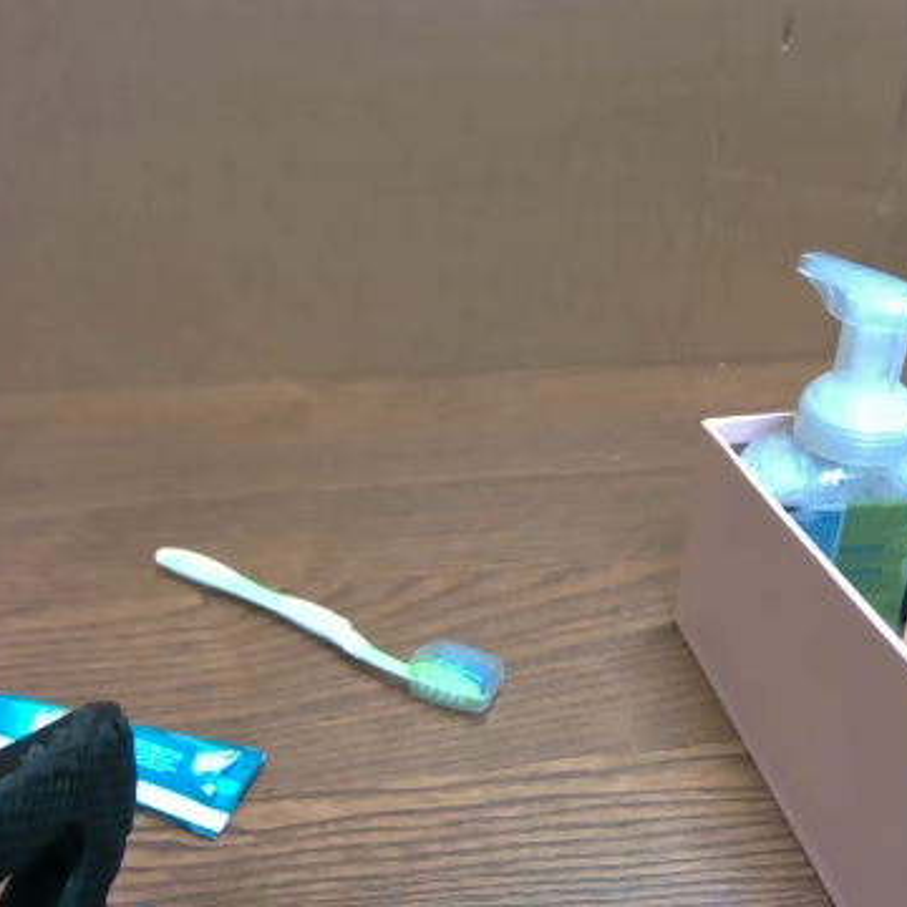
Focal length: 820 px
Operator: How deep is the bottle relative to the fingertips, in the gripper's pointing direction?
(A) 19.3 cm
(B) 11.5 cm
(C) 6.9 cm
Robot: (A)
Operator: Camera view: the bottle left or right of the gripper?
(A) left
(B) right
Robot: (B)
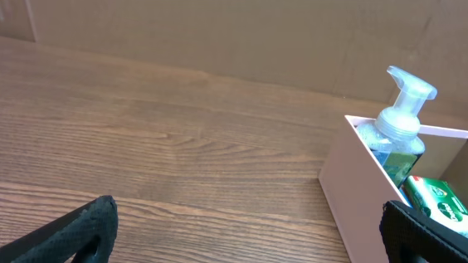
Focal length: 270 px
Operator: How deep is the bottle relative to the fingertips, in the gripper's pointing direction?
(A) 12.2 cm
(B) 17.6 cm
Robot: (B)
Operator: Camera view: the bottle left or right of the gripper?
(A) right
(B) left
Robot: (A)
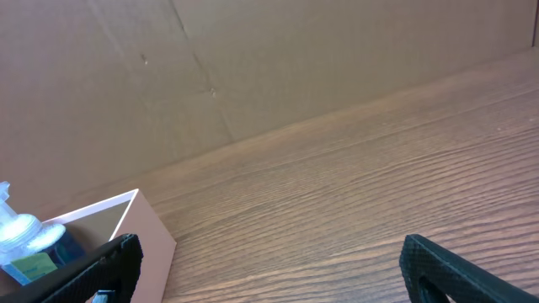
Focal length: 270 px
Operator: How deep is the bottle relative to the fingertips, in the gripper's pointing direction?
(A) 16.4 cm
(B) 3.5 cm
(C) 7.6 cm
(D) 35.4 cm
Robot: (A)
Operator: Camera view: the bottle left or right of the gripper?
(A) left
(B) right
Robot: (A)
